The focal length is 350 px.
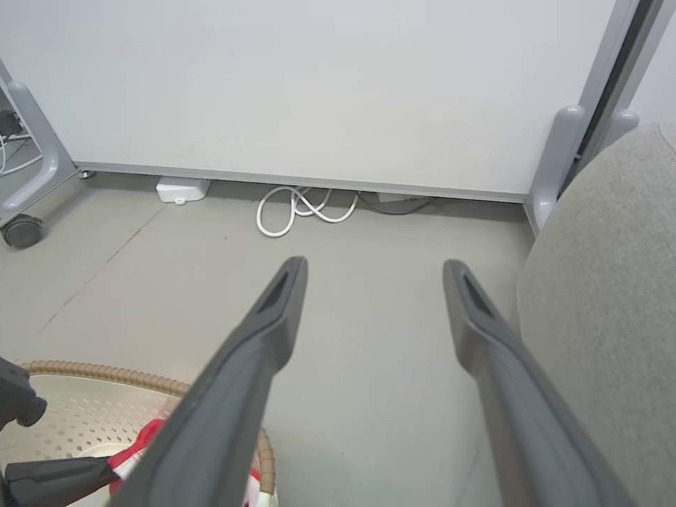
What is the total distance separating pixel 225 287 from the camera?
0.59 m

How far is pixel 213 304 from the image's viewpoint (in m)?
0.56

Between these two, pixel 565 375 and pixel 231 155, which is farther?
pixel 231 155

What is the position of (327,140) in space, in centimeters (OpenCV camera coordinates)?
(-1.8, -19.7, 60.2)

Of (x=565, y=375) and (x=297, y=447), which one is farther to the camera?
(x=297, y=447)

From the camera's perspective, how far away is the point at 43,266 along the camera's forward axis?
659mm

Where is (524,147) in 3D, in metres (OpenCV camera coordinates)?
(0.303, -0.174, 0.529)

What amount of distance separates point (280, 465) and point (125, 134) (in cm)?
64.8

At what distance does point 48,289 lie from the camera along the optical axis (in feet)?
2.02

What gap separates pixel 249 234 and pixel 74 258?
315 millimetres

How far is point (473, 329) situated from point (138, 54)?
0.69 metres

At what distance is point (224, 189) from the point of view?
795mm

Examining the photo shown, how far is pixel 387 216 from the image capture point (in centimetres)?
69.2

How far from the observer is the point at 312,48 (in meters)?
0.50

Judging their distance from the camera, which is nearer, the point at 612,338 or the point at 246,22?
the point at 612,338

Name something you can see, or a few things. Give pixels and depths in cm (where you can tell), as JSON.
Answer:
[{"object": "grey floor", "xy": [381, 239], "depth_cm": 64.3}, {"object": "pale partition panel", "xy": [295, 84], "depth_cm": 54.6}, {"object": "dark caster wheel", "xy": [20, 231], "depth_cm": 68.2}, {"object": "small white box", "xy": [182, 188], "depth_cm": 75.6}, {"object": "looped white cable", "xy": [307, 210]}]

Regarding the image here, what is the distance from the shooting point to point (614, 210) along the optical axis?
8.62 inches

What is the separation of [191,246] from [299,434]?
0.41 metres
